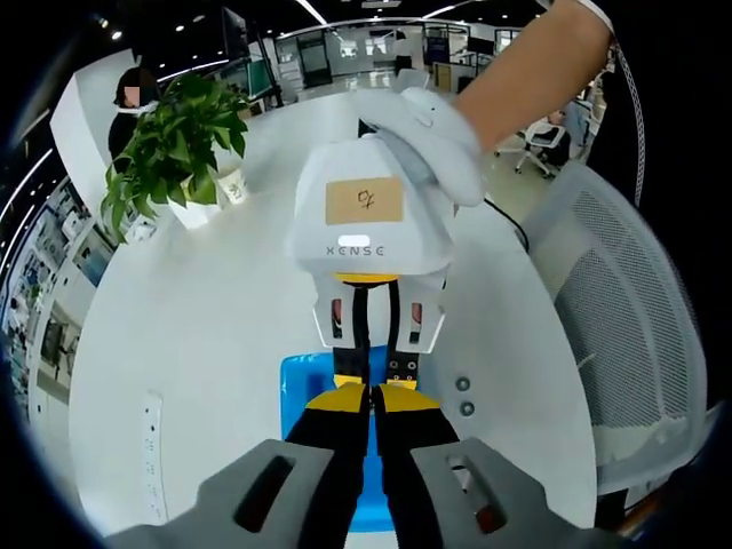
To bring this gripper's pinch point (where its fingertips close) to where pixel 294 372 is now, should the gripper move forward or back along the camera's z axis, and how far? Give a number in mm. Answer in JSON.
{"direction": "forward", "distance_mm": 93}

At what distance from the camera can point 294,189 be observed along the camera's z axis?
477 mm

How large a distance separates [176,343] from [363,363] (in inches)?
12.82

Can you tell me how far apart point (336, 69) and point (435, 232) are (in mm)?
6063

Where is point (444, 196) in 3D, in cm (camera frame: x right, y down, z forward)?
(3.1, -3.3, 9.5)

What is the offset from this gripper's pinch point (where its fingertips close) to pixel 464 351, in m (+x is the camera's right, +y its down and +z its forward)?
(0.099, 0.025, 0.126)

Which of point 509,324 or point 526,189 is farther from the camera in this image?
point 526,189

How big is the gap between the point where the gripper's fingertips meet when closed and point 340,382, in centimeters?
5.3

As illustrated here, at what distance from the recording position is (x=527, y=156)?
168.1cm

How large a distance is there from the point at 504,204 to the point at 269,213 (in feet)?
5.213

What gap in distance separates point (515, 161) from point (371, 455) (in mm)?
2509

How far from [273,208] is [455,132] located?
17.47 inches

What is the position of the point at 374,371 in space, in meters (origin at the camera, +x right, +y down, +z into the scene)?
(0.004, 0.097, 0.232)

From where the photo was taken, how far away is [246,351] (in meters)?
0.266

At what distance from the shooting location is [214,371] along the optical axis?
25.1 cm

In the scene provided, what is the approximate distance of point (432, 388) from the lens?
8.76 inches

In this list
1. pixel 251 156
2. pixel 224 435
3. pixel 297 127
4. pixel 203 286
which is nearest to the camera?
pixel 224 435

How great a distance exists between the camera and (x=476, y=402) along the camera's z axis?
0.677 feet

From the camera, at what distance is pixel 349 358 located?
157mm

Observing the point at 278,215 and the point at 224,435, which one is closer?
the point at 224,435

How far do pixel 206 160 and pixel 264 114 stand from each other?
1.159m

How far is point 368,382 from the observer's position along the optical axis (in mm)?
166

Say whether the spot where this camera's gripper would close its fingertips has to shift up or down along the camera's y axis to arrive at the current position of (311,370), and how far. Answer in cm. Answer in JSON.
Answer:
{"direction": "down", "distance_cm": 3.7}

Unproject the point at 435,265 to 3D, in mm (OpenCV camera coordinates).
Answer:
(24, -3, 88)

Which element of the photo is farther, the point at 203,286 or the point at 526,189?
the point at 526,189

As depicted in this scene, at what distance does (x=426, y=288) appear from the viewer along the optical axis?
0.142 meters

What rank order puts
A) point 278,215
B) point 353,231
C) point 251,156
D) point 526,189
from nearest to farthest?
1. point 353,231
2. point 278,215
3. point 251,156
4. point 526,189
